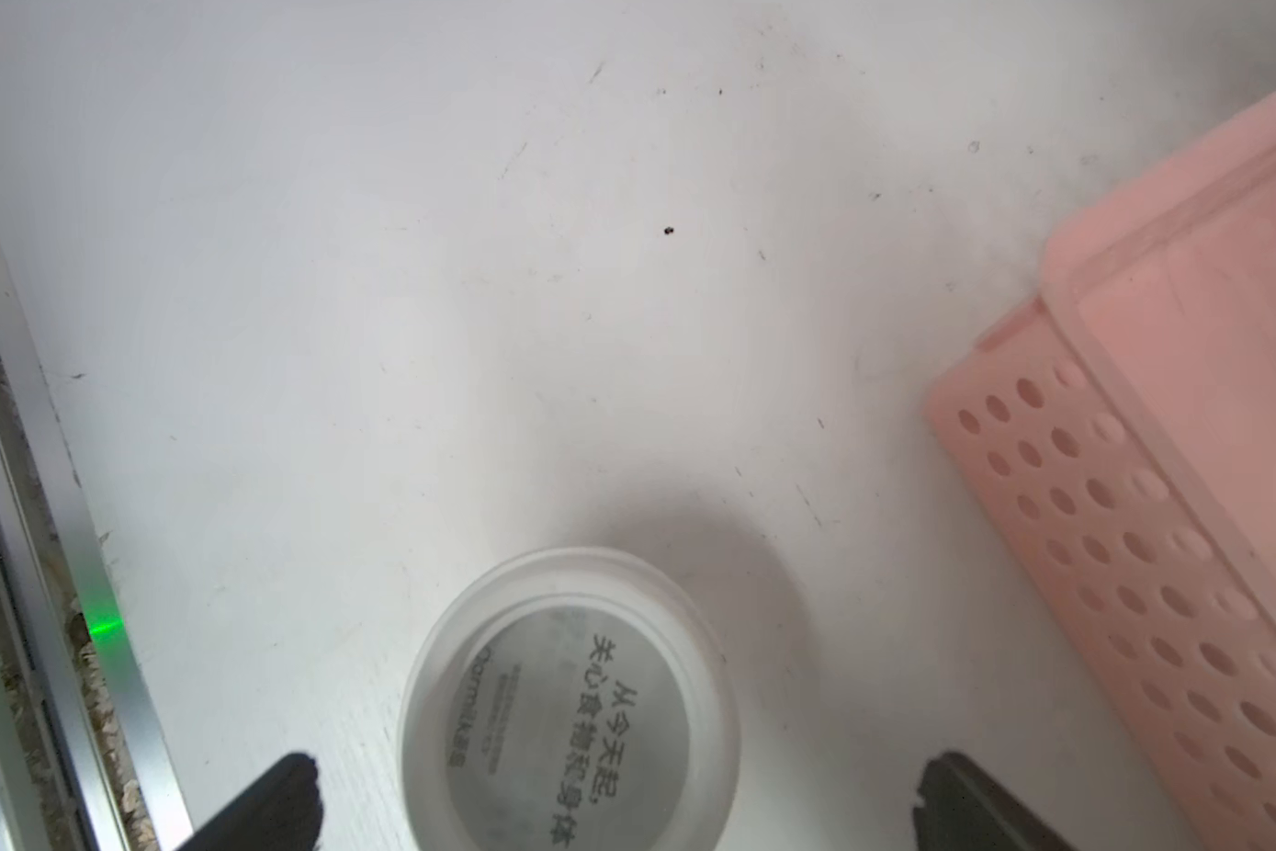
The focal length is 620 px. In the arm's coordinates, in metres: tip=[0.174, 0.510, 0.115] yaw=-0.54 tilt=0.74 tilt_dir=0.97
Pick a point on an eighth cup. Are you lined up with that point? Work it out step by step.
Eighth cup: pixel (570, 744)
Going straight down, the gripper lands at: (611, 750)
Offset right in the image: about -0.009 m
Offset up in the image: about 0.001 m
Image right, in the arm's axes = (cos(yaw), sin(yaw)) = (cos(-0.54), sin(-0.54)) = (0.858, -0.514)
Image up, in the arm's axes = (-sin(yaw), cos(yaw)) = (0.514, 0.858)
Move = offset right * image right + offset up * image up = -0.009 * (0.858, -0.514) + 0.001 * (0.514, 0.858) = (-0.007, 0.005) m
Goal = tip + move = (0.174, 0.510) + (-0.007, 0.005) = (0.167, 0.515) m
Length of the move = sqrt((-0.007)^2 + 0.005^2) = 0.009 m
Lined up (within 0.02 m)? 0.009 < 0.02, so yes
